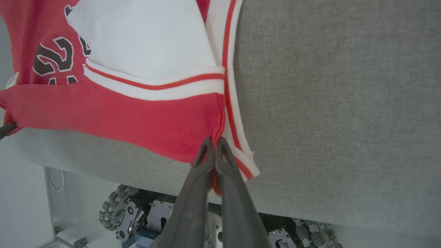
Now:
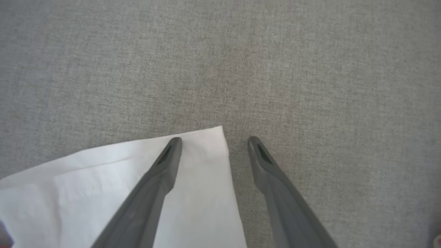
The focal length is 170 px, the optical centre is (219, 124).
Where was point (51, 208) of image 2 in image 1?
out of view
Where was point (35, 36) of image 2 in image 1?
out of view
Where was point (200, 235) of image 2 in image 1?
out of view
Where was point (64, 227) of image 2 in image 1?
out of view
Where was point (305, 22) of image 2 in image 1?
out of view
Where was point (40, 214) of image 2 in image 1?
out of view
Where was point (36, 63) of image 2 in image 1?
out of view
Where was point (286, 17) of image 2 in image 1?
out of view
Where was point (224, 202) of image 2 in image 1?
out of view
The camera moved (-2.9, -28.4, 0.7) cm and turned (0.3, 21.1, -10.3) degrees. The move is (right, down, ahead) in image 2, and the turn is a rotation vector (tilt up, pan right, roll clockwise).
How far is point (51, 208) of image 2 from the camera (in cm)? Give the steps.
Match in image 1: out of view, so can't triangulate
Depth by eye: about 9.5 cm
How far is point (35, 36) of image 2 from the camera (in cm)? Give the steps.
Match in image 1: out of view, so can't triangulate
Depth by eye: about 10.7 cm
